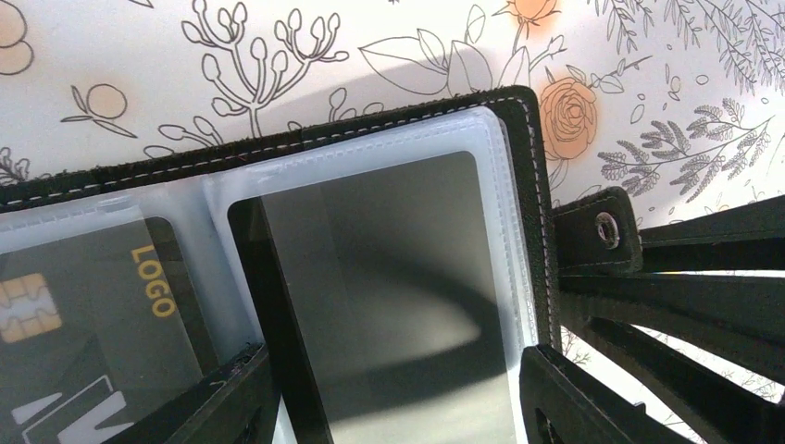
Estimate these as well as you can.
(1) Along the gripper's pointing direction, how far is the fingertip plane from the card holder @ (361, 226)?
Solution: 6 mm
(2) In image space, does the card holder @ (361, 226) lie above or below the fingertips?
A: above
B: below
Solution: A: above
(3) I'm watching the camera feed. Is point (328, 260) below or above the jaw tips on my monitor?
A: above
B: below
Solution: A: above
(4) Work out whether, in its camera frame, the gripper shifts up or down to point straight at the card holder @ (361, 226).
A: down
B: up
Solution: B: up
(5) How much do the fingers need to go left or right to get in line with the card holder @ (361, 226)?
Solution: Left by 9 mm
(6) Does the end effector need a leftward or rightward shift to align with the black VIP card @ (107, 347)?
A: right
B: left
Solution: B: left
